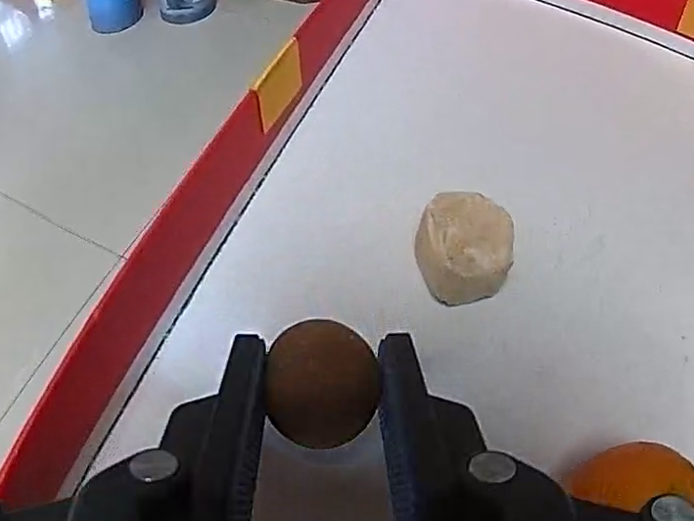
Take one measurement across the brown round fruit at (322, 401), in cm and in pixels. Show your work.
Real size ≈ 2.5 cm
Edges: (322, 319), (322, 449)
Size in the image = 449 − 319 = 130 px
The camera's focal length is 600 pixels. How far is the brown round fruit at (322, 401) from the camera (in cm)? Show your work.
Distance from the camera = focal length × real size ÷ size in the image = 600 × 2.5 ÷ 130 = 11.5 cm
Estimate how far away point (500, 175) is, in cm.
17.2
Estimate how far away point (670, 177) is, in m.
0.17
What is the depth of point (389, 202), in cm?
16.6
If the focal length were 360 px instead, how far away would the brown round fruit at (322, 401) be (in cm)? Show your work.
Distance from the camera = focal length × real size ÷ size in the image = 360 × 2.5 ÷ 130 = 6.9 cm
